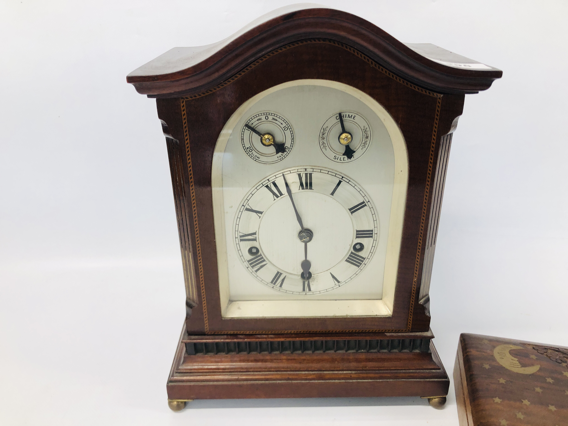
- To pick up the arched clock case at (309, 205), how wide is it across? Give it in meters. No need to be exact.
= 0.26
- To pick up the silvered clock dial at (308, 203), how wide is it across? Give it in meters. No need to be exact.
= 0.19
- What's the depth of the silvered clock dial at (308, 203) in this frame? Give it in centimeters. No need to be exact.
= 74
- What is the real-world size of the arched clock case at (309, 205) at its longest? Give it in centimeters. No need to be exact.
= 38
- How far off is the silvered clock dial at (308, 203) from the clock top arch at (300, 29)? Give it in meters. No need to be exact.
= 0.18
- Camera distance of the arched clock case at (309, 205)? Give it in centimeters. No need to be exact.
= 74
